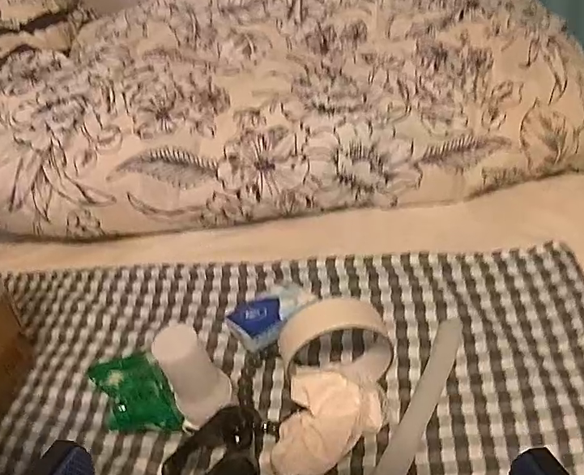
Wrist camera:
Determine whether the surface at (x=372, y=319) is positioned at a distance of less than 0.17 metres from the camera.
no
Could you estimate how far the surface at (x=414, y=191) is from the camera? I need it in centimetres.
58.4 centimetres
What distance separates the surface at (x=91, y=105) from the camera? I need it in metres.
0.603 metres
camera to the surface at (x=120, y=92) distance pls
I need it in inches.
23.8 inches
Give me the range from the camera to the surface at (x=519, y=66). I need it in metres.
0.607 metres
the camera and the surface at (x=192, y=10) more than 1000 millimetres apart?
no
